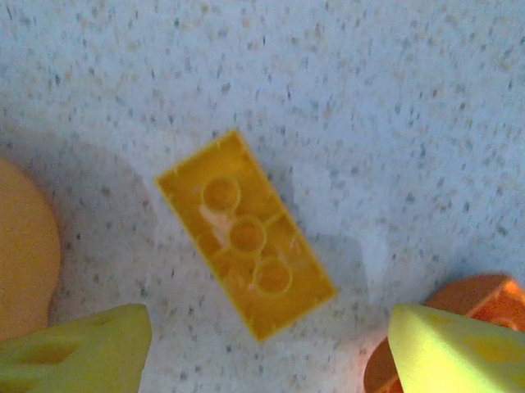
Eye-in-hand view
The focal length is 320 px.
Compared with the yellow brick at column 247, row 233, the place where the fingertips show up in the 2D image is lower.
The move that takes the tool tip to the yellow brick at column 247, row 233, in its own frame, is 0.8 cm to the left, 0.9 cm up and 3.2 cm forward.
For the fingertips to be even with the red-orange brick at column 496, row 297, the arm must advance 1.5 cm.
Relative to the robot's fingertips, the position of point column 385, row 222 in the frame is higher.
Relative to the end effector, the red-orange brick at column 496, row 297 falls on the right.
